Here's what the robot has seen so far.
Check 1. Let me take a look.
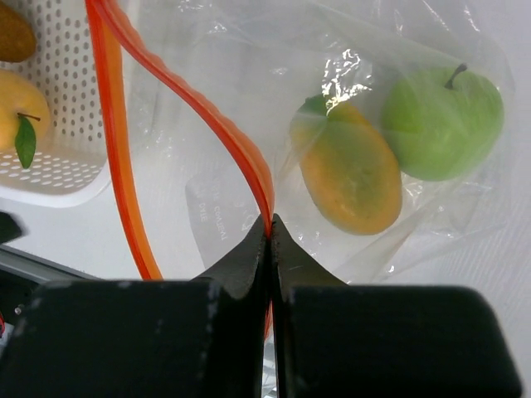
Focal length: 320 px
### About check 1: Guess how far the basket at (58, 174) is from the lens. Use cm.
About 32.8 cm

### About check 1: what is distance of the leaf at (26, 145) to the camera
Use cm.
About 31.3 cm

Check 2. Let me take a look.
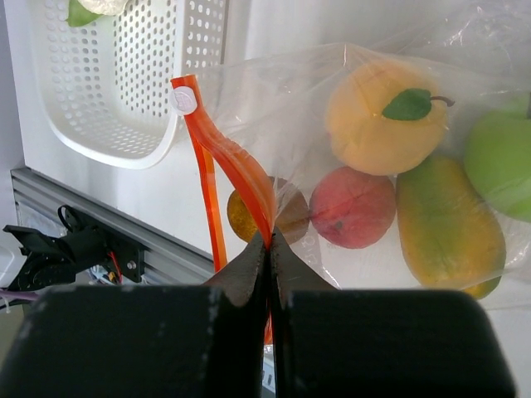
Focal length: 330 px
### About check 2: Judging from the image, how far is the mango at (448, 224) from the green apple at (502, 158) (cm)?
About 5.7 cm

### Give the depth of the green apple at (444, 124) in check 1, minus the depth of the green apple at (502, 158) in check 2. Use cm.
3.7 cm

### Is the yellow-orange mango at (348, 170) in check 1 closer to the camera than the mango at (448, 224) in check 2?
No

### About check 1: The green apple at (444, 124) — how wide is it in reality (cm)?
About 9.9 cm

